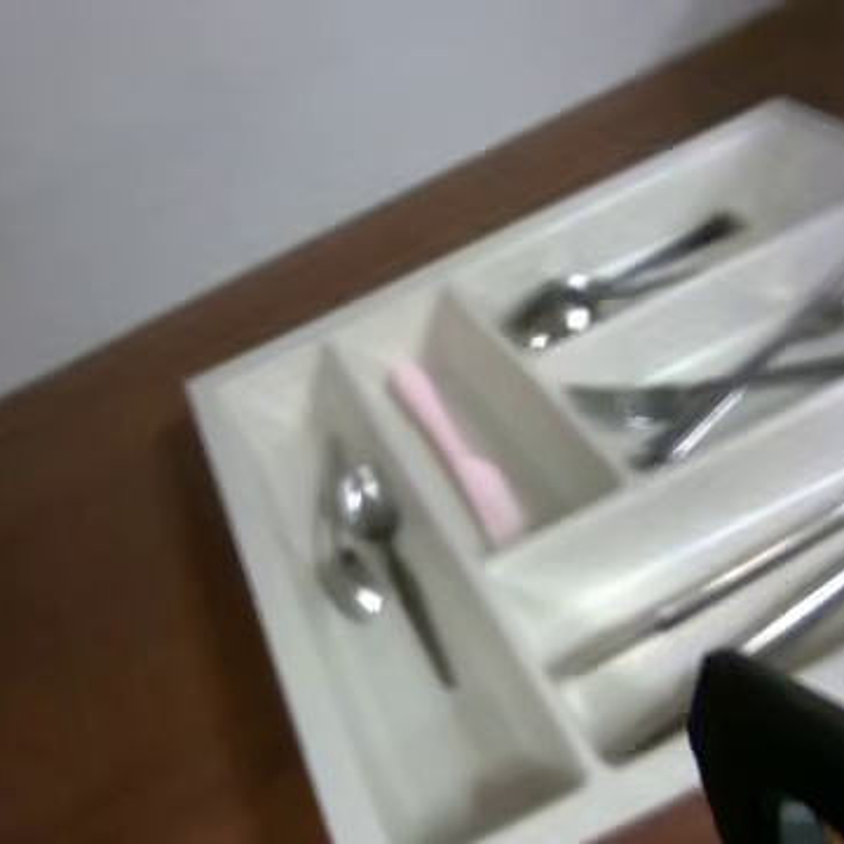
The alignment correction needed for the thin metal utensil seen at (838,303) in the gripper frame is 10.9 inches to the right and 2.1 inches down.
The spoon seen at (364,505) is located 12.4 inches from the end effector's fingertips.
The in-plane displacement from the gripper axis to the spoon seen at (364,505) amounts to 0.6 inches to the right and 5.8 inches down.
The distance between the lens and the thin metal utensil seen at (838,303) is 16.5 inches.
